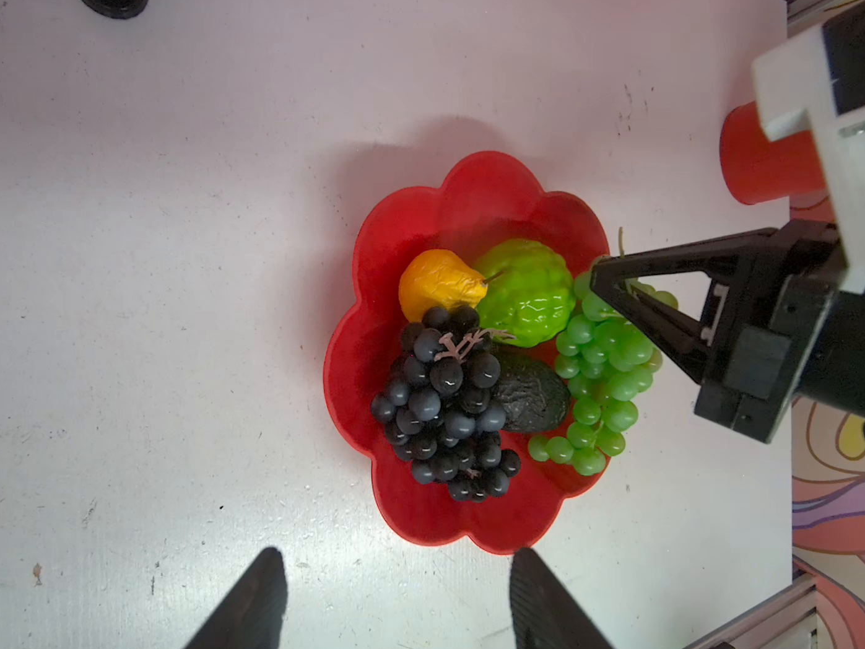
Query: Which of the avocado or the yellow fruit located at [440, 281] has the larger y coordinate if y increases downward in the image?
Result: the avocado
Query: A graduated filter darkens the photo progressively toward its bottom edge. Which of the avocado or the yellow fruit located at [440, 281] gets darkened more?
Result: the avocado
